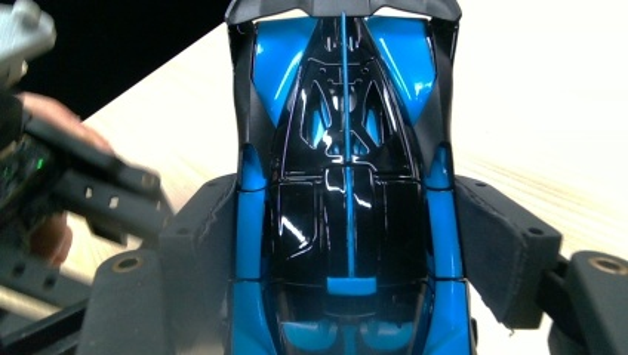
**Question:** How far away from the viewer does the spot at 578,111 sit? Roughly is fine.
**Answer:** Approximately 22 cm.

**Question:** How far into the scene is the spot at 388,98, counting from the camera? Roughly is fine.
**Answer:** Approximately 8 cm.

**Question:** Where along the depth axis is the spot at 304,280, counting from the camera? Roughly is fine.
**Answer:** Approximately 7 cm.

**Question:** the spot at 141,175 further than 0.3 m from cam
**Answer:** No.

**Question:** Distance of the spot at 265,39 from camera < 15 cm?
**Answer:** Yes.

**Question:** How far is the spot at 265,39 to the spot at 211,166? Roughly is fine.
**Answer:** Approximately 23 cm.

